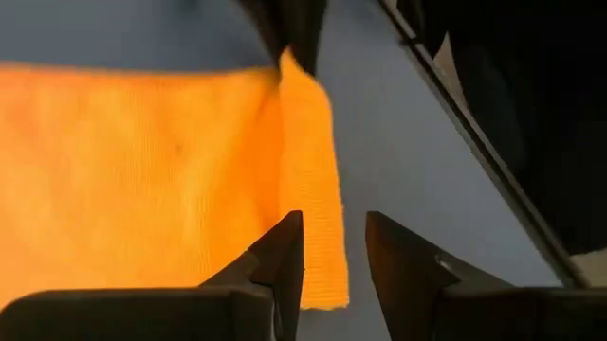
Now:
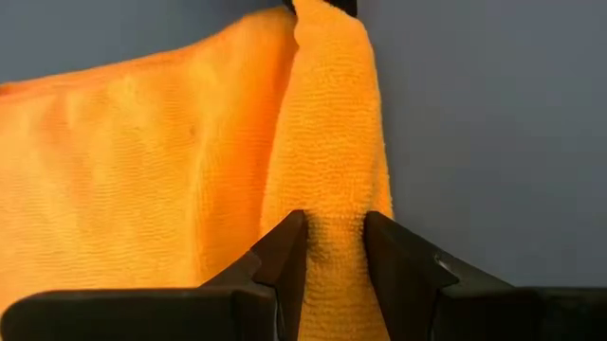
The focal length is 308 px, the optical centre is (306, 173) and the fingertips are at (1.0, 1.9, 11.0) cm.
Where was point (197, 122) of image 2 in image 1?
[184, 142]
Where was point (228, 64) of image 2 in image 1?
[218, 102]
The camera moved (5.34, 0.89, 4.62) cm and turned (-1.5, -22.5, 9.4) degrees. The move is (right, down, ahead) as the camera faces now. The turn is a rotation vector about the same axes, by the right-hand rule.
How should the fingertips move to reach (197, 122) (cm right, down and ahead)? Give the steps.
Same point in image 1: (184, 142)
Lens distortion: small
Without the rotation = (184, 142) rotated by (1.5, 22.5, -9.4) degrees = (306, 146)
Shift in x = 306 - 197 = 109 px
Pixels from centre = 306 - 306 = 0 px
Depth = (focal length · move right - pixels from centre · move ahead) / shift = (308 · 5.34 - 0 · 4.62) / 109 = (1644.72 - 0) / 109 = 1644.72 / 109 = 15.1 cm
Right of the camera = (x - centre x) · depth / focal length = (197 - 306) · 15.1 / 308 = -5.3 cm
Down from the camera = (y - centre y) · depth / focal length = (122 - 173) · 15.1 / 308 = -2.5 cm
From the fingertips = (right, down, depth) - fingertips = (-5.3, -2.5, 15.1) - (1.0, 1.9, 11.0) = (-6.3, -4.4, 4.1) cm
If I closed now, would that point be between the fingertips? no
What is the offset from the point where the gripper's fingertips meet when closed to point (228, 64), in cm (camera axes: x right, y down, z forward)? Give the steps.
Same point in image 1: (218, 102)
Lens distortion: small
Without the rotation = (218, 102) rotated by (1.5, 22.5, -9.4) degrees = (330, 101)
Shift in x = 330 - 228 = 102 px
Pixels from centre = 330 - 306 = 24 px
Depth = (focal length · move right - pixels from centre · move ahead) / shift = (308 · 5.34 - 24 · 4.62) / 102 = (1644.72 - 110.88) / 102 = 1533.84 / 102 = 15.0 cm
Right of the camera = (x - centre x) · depth / focal length = (228 - 306) · 15.0 / 308 = -3.8 cm
Down from the camera = (y - centre y) · depth / focal length = (64 - 173) · 15.0 / 308 = -5.3 cm
From the fingertips = (right, down, depth) - fingertips = (-3.8, -5.3, 15.0) - (1.0, 1.9, 11.0) = (-4.8, -7.2, 4.0) cm
If I closed now, would that point be between the fingertips? no
